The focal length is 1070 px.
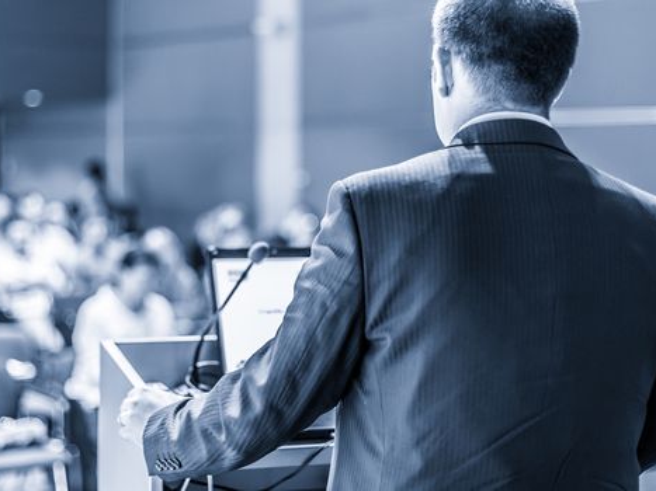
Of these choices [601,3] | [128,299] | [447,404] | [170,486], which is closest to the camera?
[447,404]

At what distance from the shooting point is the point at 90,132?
13.5 m

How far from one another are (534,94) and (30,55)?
11776mm

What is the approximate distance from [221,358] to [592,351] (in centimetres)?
119

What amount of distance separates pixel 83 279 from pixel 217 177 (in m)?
2.88

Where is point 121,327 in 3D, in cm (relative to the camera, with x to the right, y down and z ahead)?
(-109, 43, 559)

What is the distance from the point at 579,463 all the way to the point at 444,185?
38cm

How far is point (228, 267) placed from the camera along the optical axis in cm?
246

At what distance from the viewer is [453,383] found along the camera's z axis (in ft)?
4.23

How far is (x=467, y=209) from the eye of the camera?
4.28 feet

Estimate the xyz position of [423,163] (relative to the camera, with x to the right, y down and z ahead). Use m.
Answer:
(0.12, -0.10, 1.34)

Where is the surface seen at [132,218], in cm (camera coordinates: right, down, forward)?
(-224, -31, 1219)

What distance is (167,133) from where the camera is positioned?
12.4m

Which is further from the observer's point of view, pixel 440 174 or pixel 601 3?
pixel 601 3

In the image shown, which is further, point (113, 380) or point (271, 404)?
point (113, 380)

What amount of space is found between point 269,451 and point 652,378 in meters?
0.52

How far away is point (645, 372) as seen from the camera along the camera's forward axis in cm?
141

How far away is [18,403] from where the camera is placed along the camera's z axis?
17.5 feet

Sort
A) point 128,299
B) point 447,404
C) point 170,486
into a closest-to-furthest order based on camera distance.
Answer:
1. point 447,404
2. point 170,486
3. point 128,299

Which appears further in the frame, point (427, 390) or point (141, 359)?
point (141, 359)

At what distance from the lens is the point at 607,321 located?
135 centimetres

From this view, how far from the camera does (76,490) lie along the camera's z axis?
5257 mm

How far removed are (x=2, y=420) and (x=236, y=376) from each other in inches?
177
